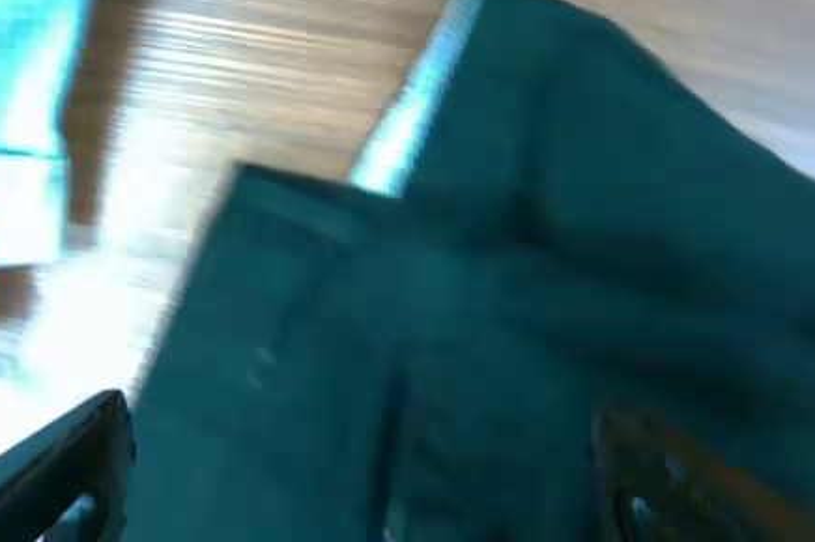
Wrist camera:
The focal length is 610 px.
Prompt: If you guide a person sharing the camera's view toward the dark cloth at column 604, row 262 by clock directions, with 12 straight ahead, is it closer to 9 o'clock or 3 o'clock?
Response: 3 o'clock.

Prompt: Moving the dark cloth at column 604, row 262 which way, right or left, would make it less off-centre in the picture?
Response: Left.

